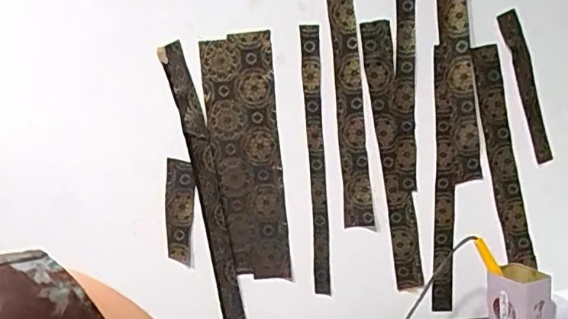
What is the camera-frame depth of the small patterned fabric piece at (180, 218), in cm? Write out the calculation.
Edges: (181, 160), (177, 261)
Physical size parallel to the image plane ~ 17.0 cm
Size in pixels = sqrt((181 - 177)**2 + (261 - 160)**2) = 101 px
Focal length ~ 530 px
Depth = focal length * physical size / size in pixels = 530 * 17.0 / 101 = 89.2 cm
